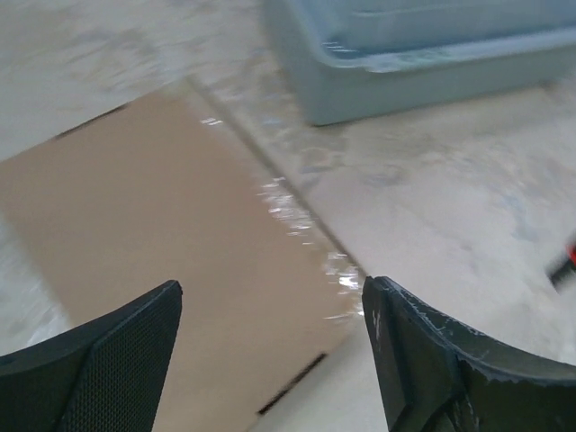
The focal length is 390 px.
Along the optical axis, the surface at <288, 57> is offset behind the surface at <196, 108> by 8.1 cm.
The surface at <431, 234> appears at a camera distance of 39.4 cm.
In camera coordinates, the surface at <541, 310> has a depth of 37.6 cm.
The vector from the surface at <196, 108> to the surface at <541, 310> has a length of 38.4 cm.
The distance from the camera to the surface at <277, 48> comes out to 45.2 cm.
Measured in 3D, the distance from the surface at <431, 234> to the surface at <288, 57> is 24.1 cm.
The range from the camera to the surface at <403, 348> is 10.5 cm.
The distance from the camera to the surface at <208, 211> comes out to 29.7 cm.
